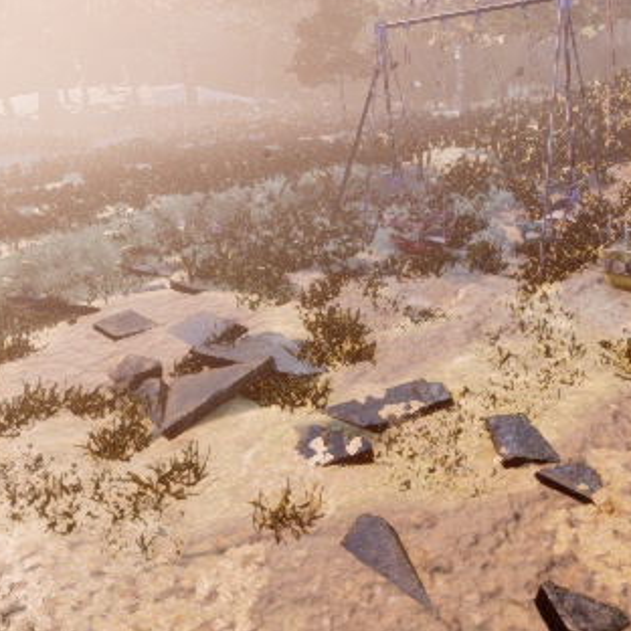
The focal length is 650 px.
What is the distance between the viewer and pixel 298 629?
660cm

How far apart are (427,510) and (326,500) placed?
4.04ft

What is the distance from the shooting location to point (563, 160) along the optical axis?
24494 millimetres

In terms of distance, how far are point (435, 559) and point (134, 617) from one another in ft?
9.36

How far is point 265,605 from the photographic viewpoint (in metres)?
6.95

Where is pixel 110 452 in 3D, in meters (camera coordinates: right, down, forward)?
(-2.65, 1.70, 9.65)

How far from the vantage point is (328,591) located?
273 inches

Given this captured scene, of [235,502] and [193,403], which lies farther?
[193,403]

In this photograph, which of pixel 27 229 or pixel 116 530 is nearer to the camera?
pixel 116 530

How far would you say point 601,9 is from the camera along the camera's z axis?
42.9m

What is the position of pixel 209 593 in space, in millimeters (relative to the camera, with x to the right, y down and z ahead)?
(-965, 2627, 7211)

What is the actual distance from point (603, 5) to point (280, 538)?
48449mm

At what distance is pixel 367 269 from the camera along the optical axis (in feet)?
53.2

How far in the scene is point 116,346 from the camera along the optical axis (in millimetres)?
13961

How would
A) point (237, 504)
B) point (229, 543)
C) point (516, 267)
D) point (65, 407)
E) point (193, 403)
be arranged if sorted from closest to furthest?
point (229, 543)
point (237, 504)
point (193, 403)
point (65, 407)
point (516, 267)

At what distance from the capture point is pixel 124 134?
223 ft

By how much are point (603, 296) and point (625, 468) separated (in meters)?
5.97

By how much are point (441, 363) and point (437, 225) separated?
9.42m

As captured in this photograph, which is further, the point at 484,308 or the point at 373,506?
the point at 484,308

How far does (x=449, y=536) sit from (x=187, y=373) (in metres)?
5.98

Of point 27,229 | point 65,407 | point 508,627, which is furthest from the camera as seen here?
point 27,229

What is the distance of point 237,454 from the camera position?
9.51m

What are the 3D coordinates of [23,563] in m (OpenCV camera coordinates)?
(-2.85, 2.37, 7.61)
